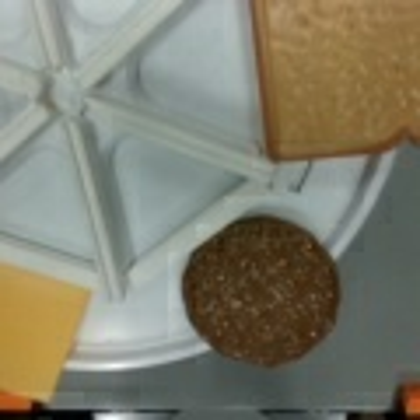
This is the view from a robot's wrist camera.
A lid slides in horizontally and hides the patty only after hiding the tan-brown toast square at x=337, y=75. From which side of the image does it enter: left or right?
Right.

Is the patty's pixel column index in the image higher than the tan-brown toast square's?
No.

Were the photo printed and hung upside down on a wall, which of the tan-brown toast square or the patty would be seen nearer the floor?
The tan-brown toast square.

